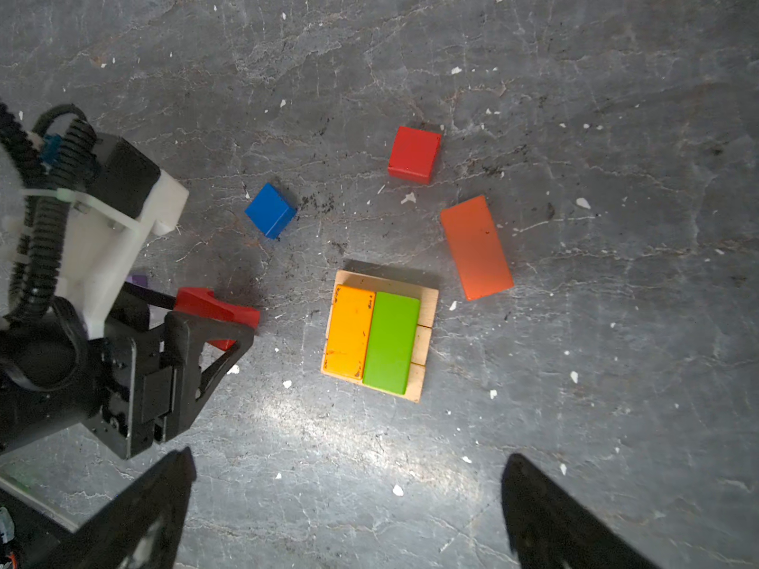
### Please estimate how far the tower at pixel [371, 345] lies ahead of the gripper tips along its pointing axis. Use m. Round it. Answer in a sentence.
In the gripper's forward direction, the gap from the tips to the tower at pixel [371, 345] measures 0.11m.

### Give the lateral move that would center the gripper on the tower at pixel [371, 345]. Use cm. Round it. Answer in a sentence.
With respect to the gripper tips, the lateral displacement of the tower at pixel [371, 345] is 2cm to the right.

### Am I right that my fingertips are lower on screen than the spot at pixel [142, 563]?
No.

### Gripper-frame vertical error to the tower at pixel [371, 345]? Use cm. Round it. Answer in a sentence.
The up/down move of the end effector in its own frame that lines it up with the tower at pixel [371, 345] is 4cm down.

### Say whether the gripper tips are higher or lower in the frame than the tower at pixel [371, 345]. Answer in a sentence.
In the frame, the gripper tips appear lower than the tower at pixel [371, 345].

